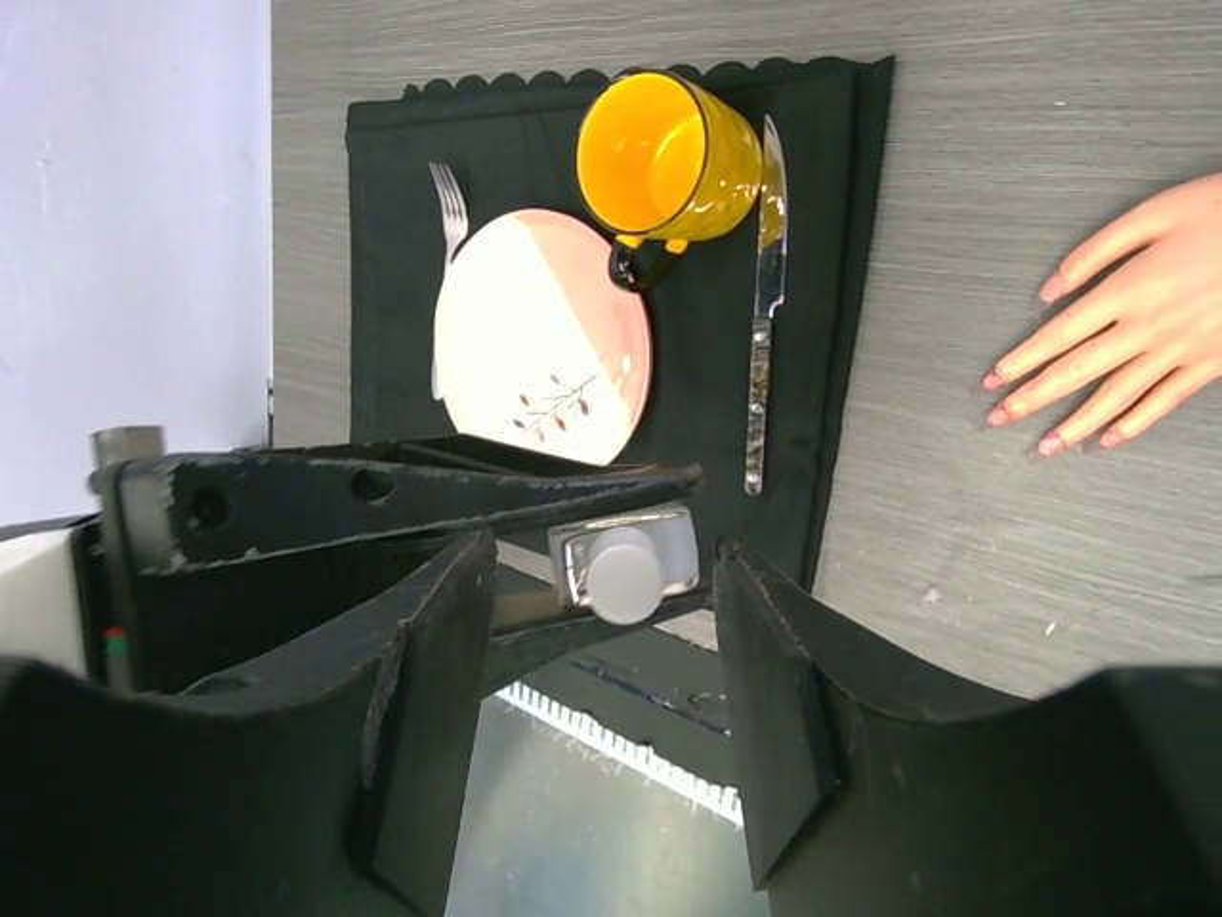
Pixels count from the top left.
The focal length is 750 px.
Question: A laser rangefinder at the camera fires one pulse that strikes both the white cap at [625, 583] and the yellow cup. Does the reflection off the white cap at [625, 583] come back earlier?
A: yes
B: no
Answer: A

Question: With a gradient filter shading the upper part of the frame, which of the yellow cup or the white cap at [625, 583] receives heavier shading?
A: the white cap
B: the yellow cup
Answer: B

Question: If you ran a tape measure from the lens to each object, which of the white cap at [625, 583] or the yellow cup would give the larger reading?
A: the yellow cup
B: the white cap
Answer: A

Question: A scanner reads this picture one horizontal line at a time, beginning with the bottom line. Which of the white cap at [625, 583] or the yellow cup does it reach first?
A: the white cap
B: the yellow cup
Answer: A

